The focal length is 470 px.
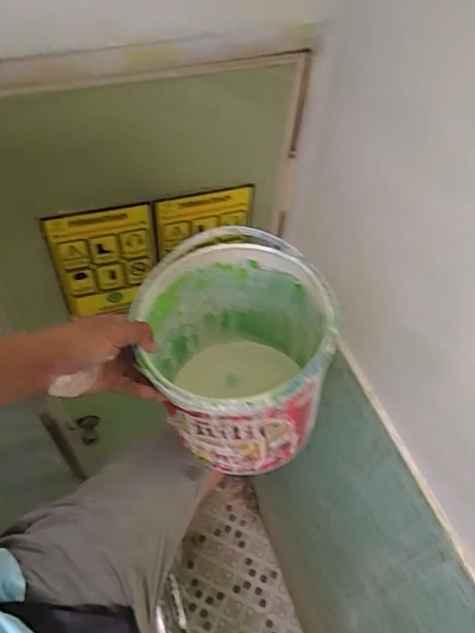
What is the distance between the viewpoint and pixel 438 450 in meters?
0.81

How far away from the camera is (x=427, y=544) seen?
86.6 centimetres

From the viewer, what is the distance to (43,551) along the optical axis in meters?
0.44

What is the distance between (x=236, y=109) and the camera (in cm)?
94.4

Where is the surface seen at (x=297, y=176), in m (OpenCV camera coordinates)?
(0.163, -0.375, 1.312)

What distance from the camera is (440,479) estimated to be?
80.2cm

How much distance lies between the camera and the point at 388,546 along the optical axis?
1007 mm

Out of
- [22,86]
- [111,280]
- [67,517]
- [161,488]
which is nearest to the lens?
[67,517]

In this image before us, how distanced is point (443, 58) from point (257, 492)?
1.98 metres

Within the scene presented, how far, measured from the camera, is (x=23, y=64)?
2.447 ft

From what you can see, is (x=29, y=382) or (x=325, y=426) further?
(x=325, y=426)

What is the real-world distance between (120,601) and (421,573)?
690 mm

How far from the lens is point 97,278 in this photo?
1029mm

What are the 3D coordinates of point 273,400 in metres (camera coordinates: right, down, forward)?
(0.029, 0.070, 0.385)

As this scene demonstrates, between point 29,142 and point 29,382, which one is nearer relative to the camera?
point 29,382

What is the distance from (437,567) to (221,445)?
2.070 ft

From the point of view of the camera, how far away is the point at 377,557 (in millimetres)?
1083

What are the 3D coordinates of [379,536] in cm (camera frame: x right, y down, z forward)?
(32.0, 49.8, 104.5)

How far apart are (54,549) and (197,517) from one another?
1969 mm

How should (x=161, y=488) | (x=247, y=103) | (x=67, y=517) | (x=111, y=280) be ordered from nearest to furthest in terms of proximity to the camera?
(x=67, y=517)
(x=161, y=488)
(x=247, y=103)
(x=111, y=280)

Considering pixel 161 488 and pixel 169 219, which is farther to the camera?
pixel 169 219

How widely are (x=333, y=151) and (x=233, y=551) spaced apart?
1809mm

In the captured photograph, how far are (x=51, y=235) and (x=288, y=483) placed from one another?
1.70 meters
